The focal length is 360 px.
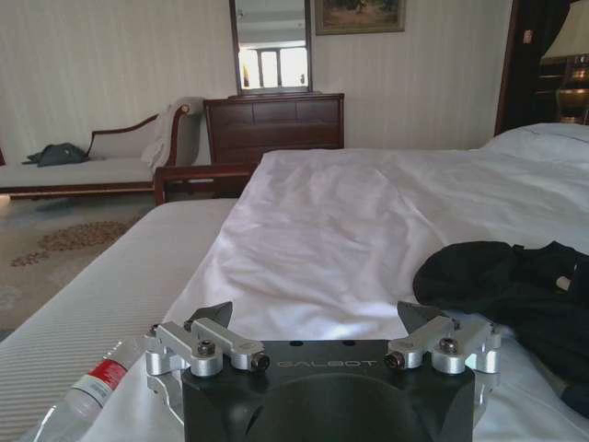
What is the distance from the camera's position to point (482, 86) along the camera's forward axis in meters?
3.336

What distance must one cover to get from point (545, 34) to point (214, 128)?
286.3 cm

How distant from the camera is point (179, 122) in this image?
272.2 cm

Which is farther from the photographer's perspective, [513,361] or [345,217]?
[345,217]

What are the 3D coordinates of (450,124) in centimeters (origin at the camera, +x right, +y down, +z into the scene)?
(147.2, -96.4, 344.6)

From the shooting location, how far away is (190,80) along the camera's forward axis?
327.1 centimetres

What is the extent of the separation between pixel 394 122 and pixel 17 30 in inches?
134.08

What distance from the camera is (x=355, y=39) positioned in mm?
3193

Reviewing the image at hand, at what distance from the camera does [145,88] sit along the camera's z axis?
3.281 metres

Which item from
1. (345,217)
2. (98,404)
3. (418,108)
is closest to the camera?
(98,404)

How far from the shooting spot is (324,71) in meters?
3.272

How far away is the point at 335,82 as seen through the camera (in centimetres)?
330.7

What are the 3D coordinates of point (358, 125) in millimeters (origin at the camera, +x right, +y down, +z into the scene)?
(592, -949, 3437)

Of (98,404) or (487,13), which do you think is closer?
(98,404)

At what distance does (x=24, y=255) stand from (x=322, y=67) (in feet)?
8.883

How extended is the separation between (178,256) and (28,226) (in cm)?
238.8

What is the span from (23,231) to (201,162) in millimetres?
1521

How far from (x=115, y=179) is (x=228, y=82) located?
1315mm

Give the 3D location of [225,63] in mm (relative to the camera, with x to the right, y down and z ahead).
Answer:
(-625, -1446, 3231)

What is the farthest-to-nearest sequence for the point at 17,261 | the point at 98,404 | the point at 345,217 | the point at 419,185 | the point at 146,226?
the point at 17,261
the point at 146,226
the point at 419,185
the point at 345,217
the point at 98,404

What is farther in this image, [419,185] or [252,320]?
[419,185]

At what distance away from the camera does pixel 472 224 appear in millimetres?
693

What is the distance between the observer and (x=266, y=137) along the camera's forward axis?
300.7cm
